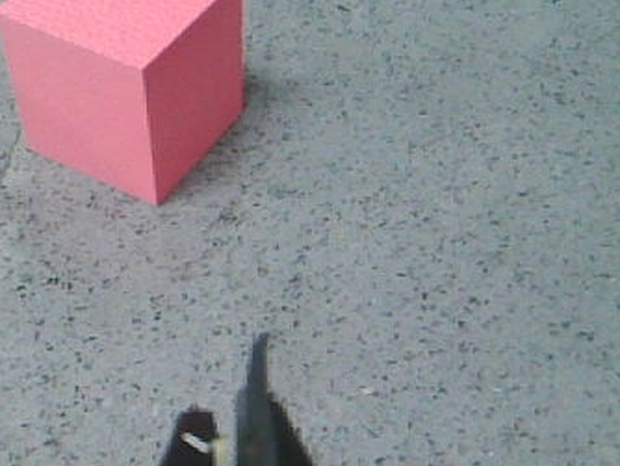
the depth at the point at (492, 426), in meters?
0.270

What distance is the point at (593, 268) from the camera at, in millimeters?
312

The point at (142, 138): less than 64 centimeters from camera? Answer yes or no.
Yes

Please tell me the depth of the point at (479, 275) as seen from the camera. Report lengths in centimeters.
30.8

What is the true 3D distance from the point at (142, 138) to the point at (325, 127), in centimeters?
8.3

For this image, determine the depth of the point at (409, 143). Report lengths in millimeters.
349

